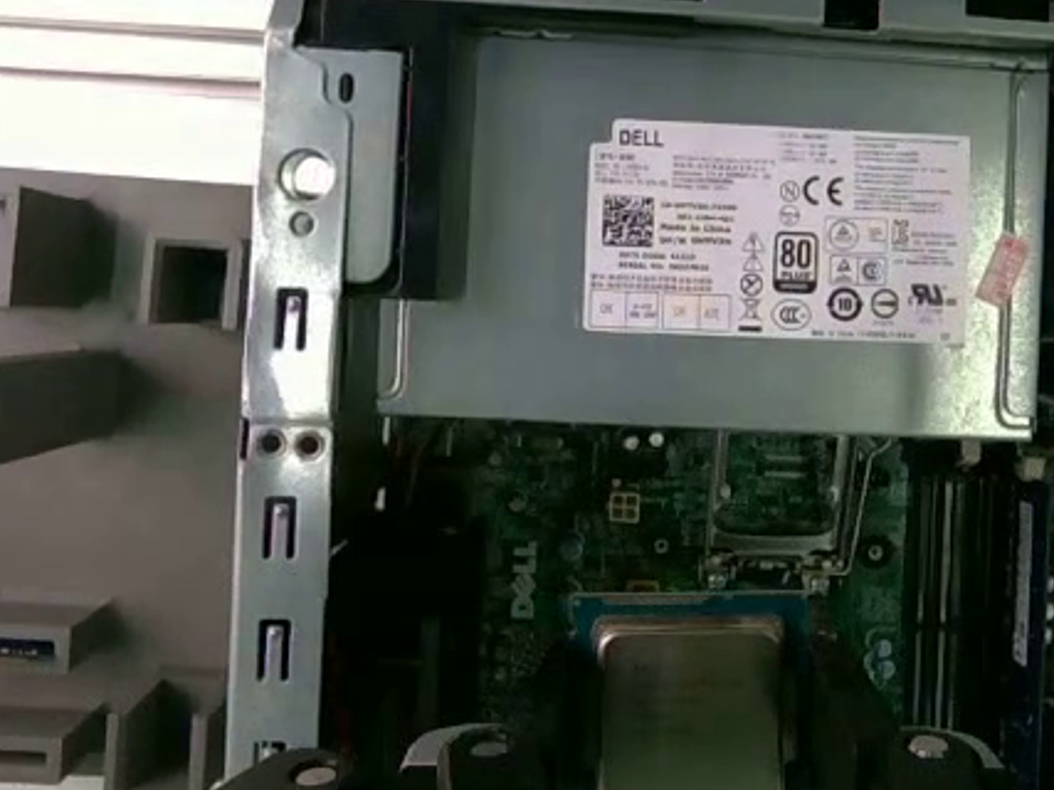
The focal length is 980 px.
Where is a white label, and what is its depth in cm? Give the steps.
Location: (724, 230)
Endpoints: (588, 224), (966, 240)
Apparent size = sqrt((966 - 588)^2 + (240 - 224)^2) = 378 px
Real size ≈ 7.7 cm
Depth = focal length * real size / apparent size = 980 * 7.7 / 378 = 20.0 cm
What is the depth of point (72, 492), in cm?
33.5
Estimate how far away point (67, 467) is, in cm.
33.5
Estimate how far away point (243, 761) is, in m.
0.173
